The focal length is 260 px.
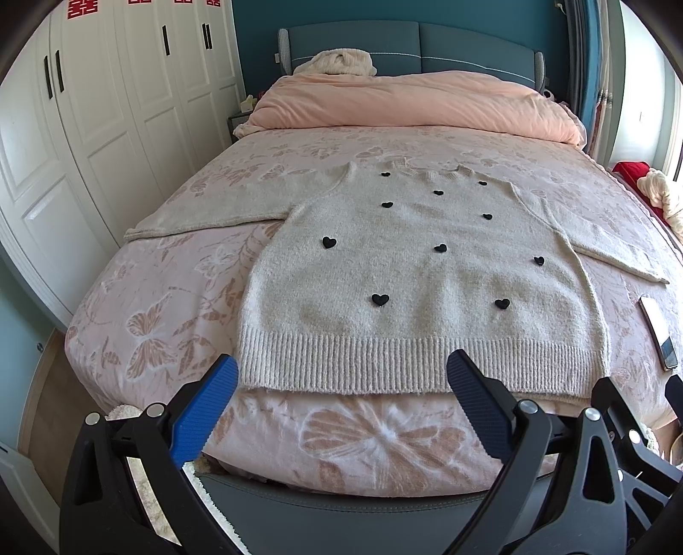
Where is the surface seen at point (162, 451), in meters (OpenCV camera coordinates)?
(-0.048, 0.047, 0.047)

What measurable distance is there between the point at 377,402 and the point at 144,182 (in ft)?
4.59

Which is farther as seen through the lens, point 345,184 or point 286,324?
point 345,184

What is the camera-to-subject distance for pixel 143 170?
3.149ft

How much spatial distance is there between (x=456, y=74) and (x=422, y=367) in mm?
1541

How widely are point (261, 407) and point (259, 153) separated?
2.438ft

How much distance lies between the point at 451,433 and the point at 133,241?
65.7 centimetres

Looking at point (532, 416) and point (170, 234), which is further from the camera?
point (170, 234)

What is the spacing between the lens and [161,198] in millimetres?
1129

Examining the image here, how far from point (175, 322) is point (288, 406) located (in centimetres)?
19.6

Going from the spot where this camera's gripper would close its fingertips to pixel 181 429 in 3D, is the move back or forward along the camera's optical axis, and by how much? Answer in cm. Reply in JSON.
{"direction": "back", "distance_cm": 7.1}

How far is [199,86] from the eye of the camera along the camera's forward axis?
1186mm

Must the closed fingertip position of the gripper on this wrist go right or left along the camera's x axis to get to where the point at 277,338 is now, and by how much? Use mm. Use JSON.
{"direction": "left", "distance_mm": 66}

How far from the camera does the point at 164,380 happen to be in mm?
241

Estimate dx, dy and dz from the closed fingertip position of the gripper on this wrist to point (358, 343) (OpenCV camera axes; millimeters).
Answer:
(18, 32, 129)

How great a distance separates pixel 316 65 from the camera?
3.798ft

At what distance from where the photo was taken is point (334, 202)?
458 mm

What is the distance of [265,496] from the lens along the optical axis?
0.19m

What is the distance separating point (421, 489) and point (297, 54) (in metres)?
2.11

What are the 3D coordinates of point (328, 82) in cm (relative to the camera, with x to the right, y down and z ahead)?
(-6.1, -94.0, 100.9)

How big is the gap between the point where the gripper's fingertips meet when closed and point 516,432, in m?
0.09

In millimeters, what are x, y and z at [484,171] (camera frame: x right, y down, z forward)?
(372, -276, 570)

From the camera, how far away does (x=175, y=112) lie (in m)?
1.07

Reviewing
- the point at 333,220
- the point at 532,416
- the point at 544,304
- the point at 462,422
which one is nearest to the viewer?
the point at 532,416

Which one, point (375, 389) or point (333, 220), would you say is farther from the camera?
point (333, 220)

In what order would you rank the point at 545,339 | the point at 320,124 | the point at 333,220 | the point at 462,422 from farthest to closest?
1. the point at 320,124
2. the point at 333,220
3. the point at 545,339
4. the point at 462,422

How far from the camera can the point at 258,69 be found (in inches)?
60.48
